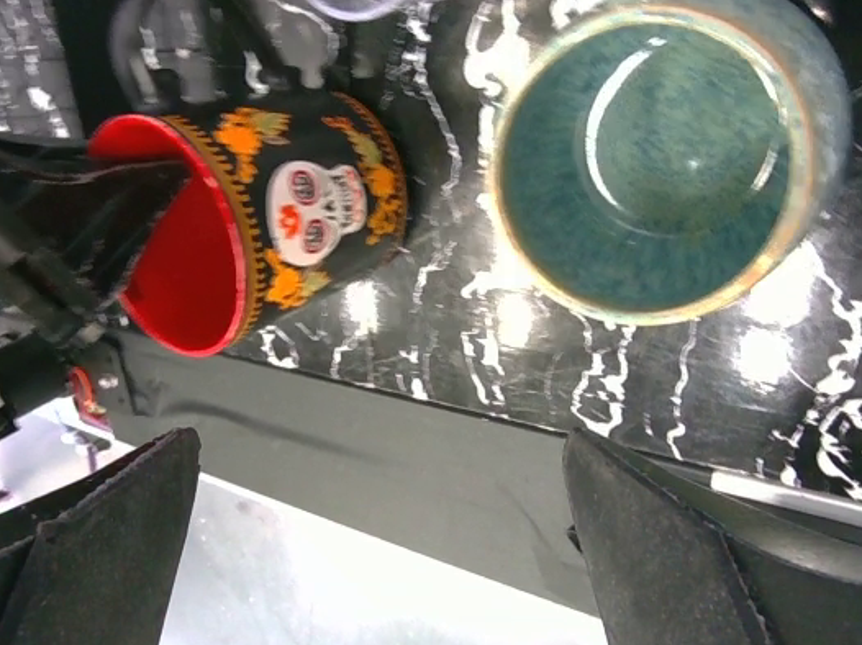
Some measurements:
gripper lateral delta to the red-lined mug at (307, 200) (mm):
30 to the left
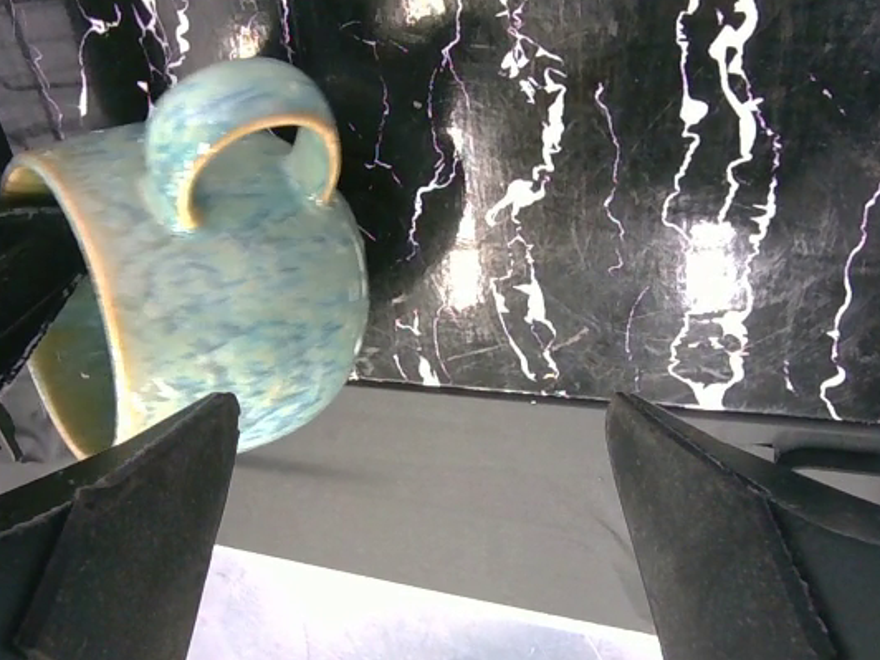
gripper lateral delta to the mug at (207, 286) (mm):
54 to the left
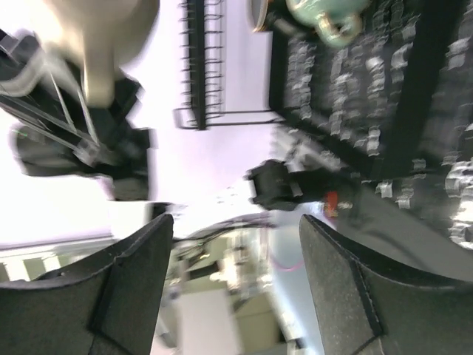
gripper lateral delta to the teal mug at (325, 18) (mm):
114 to the right
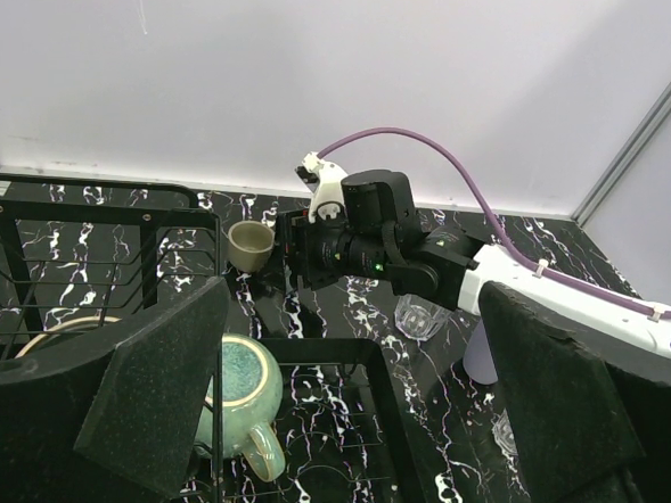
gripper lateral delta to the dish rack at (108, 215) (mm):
188 to the left
